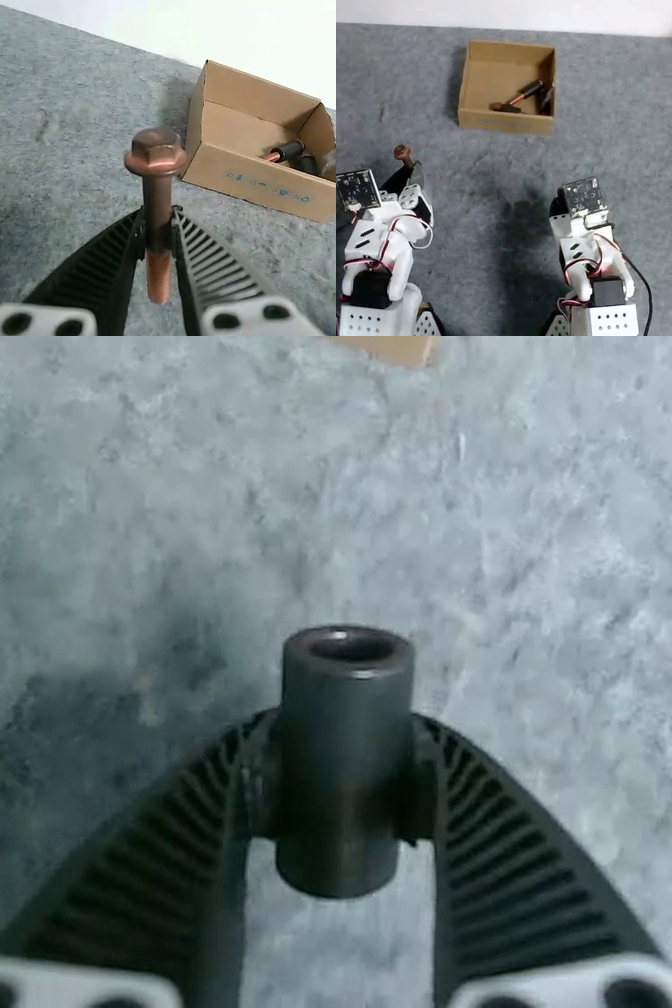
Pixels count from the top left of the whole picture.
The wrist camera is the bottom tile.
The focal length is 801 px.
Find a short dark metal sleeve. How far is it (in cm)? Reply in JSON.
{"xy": [348, 777], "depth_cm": 10.9}
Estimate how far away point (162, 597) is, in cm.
18.6
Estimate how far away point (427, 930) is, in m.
0.16
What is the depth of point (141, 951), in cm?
7.7
